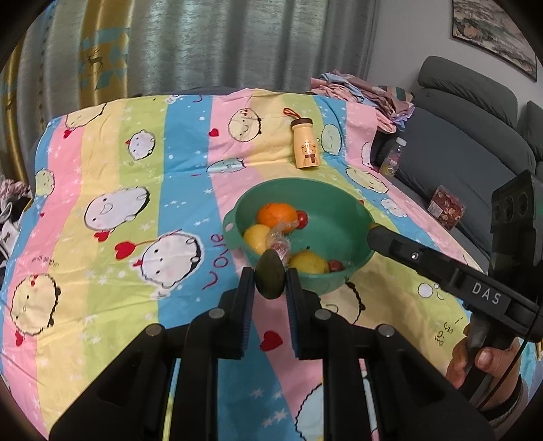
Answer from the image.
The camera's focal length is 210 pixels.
| sensor-to-pixel (275, 333) distance (inches) | 9 |
| farther from viewpoint pixel (360, 337) vs pixel (433, 199) | pixel (433, 199) |
| nearest pick (pixel (233, 230), pixel (172, 213)) | pixel (233, 230) |
| pixel (228, 304) camera depth (inches) | 4 |
| pixel (181, 283) camera range (inches) | 10 |
